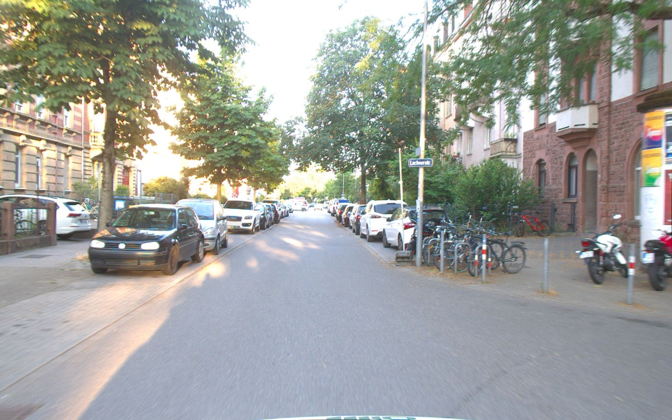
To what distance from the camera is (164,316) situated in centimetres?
814

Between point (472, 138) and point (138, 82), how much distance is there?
32.8 meters

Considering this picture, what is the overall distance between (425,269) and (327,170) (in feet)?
106

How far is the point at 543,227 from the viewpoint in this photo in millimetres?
25093

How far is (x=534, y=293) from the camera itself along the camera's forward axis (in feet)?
34.8

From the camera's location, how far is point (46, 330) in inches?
279

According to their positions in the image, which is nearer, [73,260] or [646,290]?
[646,290]

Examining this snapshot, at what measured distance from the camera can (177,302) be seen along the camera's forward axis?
9114mm

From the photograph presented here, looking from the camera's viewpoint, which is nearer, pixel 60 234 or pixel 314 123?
pixel 60 234

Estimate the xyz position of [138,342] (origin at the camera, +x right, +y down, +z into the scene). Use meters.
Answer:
(-2.39, 1.52, 6.65)

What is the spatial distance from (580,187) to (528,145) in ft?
22.6

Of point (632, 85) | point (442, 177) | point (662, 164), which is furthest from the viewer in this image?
point (442, 177)

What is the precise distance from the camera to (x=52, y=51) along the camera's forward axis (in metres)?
11.9

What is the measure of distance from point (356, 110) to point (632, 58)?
2742 centimetres

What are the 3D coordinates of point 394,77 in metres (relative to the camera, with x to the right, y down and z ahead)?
(1.67, -3.90, 17.97)

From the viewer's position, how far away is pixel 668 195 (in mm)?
12973

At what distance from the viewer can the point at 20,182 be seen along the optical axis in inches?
1154

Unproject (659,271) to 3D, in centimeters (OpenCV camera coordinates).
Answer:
(613, 119, 1089)

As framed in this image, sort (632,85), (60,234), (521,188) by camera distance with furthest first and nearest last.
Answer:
(521,188) > (632,85) > (60,234)

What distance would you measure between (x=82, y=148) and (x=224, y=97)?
37.3ft

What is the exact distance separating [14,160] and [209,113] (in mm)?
9750

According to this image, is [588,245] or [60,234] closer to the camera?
[588,245]

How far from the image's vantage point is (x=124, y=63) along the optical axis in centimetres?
1321
